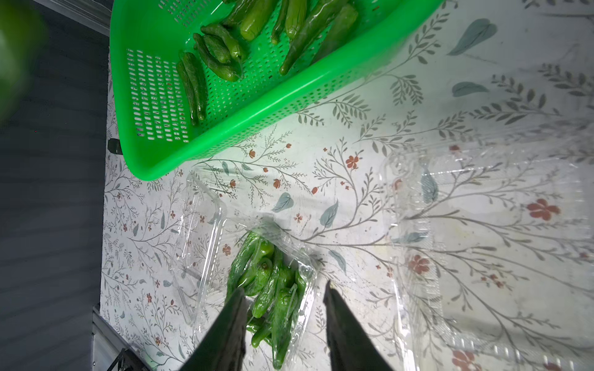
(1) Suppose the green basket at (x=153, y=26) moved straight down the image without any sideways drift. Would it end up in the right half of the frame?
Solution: no
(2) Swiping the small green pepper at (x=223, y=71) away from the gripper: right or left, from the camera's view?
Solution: left
